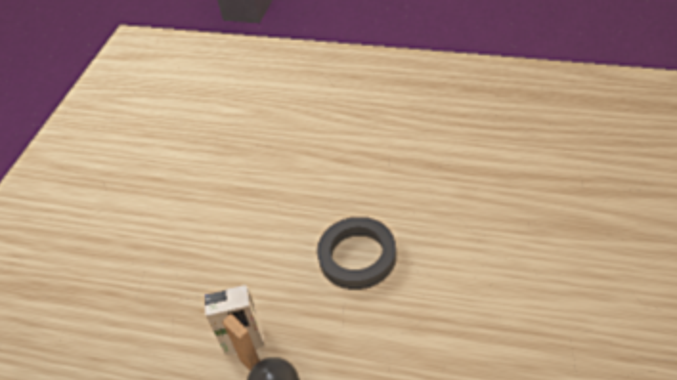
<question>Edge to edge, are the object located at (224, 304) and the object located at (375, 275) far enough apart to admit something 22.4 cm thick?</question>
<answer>no</answer>
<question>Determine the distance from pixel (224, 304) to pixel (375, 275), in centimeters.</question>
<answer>approximately 21.7 cm</answer>
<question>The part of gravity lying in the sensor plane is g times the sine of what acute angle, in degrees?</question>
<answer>approximately 41°</answer>
